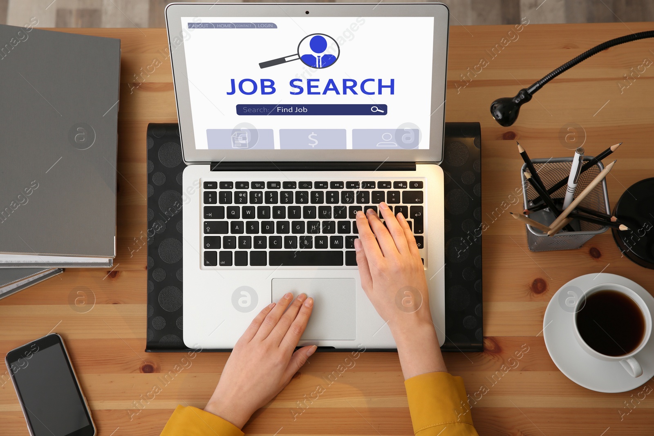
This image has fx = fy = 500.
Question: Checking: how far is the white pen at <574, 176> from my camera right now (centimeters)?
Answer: 53.4cm

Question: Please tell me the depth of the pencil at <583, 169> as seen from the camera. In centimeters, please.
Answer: 55.3cm

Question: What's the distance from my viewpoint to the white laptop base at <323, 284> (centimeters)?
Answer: 62.0cm

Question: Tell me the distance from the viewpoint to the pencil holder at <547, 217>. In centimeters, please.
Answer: 61.0cm

